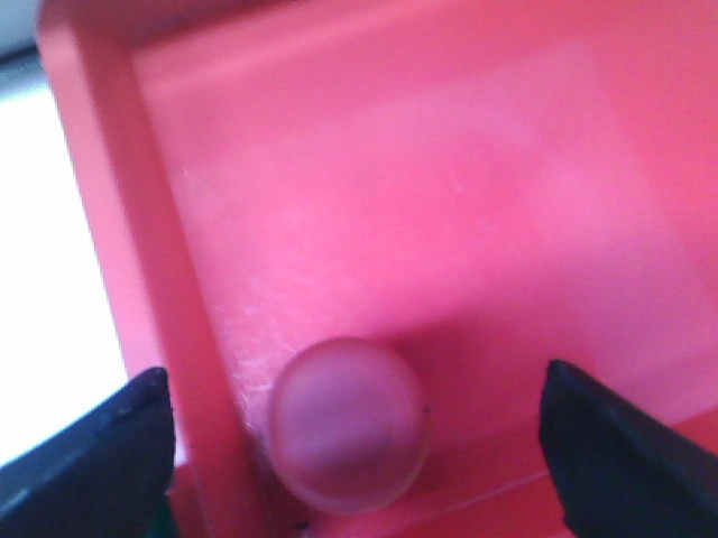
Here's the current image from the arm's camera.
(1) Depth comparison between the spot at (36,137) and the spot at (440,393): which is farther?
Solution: The spot at (36,137).
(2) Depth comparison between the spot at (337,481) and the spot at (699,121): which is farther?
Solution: The spot at (699,121).
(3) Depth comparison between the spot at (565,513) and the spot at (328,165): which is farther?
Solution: The spot at (328,165).
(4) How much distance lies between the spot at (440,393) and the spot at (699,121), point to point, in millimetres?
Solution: 146 millimeters.
